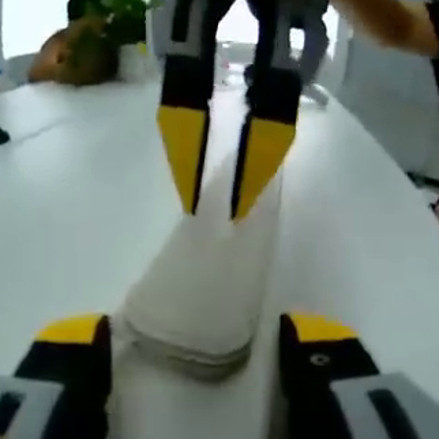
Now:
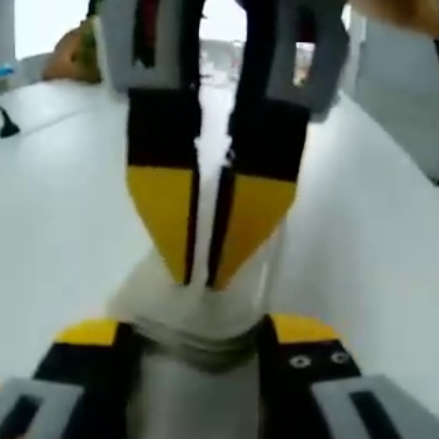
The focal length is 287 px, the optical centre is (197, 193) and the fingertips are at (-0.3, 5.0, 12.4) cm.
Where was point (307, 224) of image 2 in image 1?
[297, 226]
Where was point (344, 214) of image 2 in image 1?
[331, 215]
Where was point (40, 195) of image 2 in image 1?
[35, 208]
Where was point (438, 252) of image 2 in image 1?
[420, 253]
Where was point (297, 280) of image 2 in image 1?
[288, 283]
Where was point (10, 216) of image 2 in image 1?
[7, 230]
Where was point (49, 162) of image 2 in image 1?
[41, 171]
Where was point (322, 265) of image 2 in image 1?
[311, 268]
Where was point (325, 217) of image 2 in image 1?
[313, 219]
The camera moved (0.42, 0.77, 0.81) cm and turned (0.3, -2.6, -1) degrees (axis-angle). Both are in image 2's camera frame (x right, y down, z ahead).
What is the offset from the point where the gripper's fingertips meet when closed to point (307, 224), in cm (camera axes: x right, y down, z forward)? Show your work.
Same point in image 1: (297, 226)
Lens distortion: small
Without the rotation = (297, 226) rotated by (-0.3, 2.6, 1) degrees = (311, 230)
Disparity in y = 230 - 224 = 6 px, too small to triangulate
Depth ≈ 20.0 cm
Right of the camera ≈ 8.1 cm
Down from the camera ≈ 2.3 cm
Offset = (right, down, depth) - fingertips = (8.1, 2.3, 20.0) - (-0.3, 5.0, 12.4) = (8.4, -2.7, 7.6) cm
Would the fingertips close on that exact spot? no
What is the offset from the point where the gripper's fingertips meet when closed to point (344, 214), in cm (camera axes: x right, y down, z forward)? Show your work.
Same point in image 1: (331, 215)
Lens distortion: too large to triangulate
Depth ≈ 21.2 cm
Right of the camera ≈ 11.9 cm
Down from the camera ≈ 1.8 cm
Offset = (right, down, depth) - fingertips = (11.9, 1.8, 21.2) - (-0.3, 5.0, 12.4) = (12.2, -3.2, 8.8) cm
Would the fingertips close on that exact spot? no
